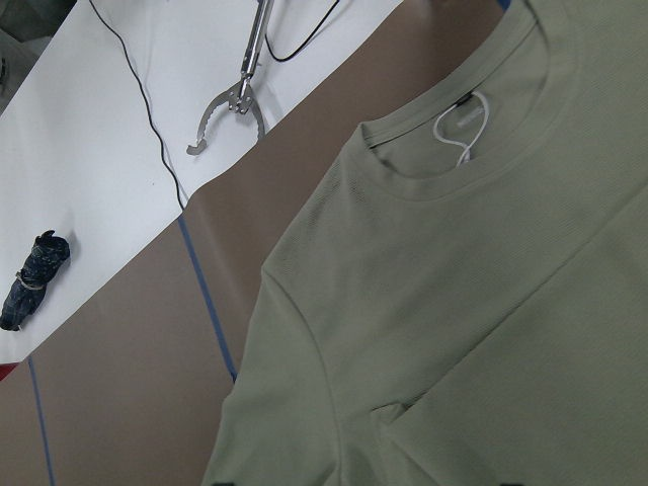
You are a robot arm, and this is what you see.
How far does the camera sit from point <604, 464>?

~29.8 centimeters

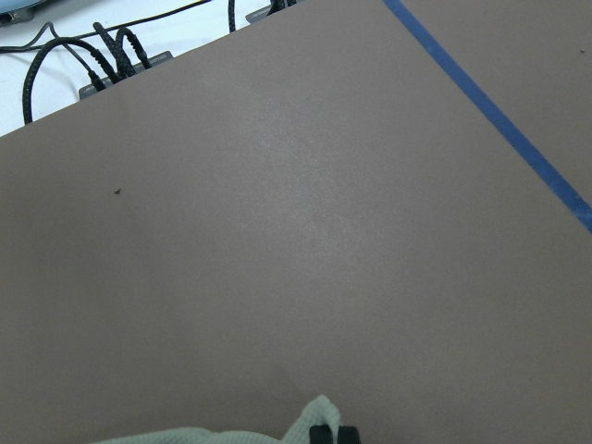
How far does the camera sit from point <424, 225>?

~22.7 centimeters

